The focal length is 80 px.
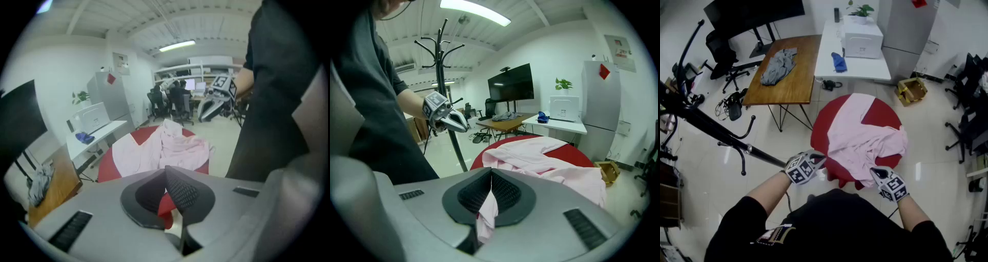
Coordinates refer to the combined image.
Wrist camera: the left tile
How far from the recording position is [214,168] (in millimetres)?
899

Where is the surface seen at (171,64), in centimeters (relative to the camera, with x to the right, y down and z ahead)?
(36.7, -339.7, 328.1)

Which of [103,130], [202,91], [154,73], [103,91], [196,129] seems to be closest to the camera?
[103,130]

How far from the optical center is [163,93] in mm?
2213

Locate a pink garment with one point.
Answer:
(168, 145)

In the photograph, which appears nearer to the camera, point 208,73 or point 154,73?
point 208,73

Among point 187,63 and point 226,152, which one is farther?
point 187,63

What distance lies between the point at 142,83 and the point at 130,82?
51.8 centimetres

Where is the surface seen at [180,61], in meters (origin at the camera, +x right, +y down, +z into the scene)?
(0.803, -3.365, 3.035)

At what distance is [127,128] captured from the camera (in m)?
1.615

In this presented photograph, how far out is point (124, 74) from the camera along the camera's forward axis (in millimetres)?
1621

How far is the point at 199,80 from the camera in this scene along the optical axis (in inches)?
90.70

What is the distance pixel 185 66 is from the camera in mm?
2320

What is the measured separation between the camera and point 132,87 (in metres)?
1.998

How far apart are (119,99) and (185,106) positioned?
1.508 meters

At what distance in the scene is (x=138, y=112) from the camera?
247.2cm

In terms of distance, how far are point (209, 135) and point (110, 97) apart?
2047mm

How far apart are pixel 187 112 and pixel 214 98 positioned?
5.945 feet
